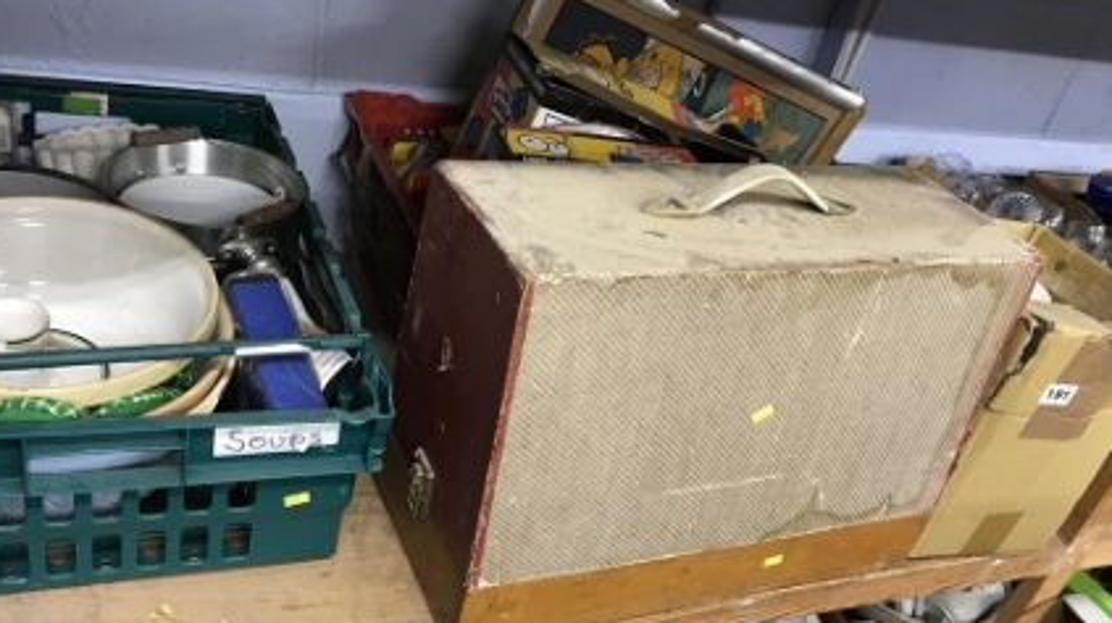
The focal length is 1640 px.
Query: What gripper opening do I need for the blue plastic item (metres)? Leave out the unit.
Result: 0.05
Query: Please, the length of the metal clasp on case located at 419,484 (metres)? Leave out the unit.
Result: 0.06
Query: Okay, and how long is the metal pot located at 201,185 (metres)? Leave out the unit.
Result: 0.20
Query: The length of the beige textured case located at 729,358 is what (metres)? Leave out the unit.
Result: 0.44
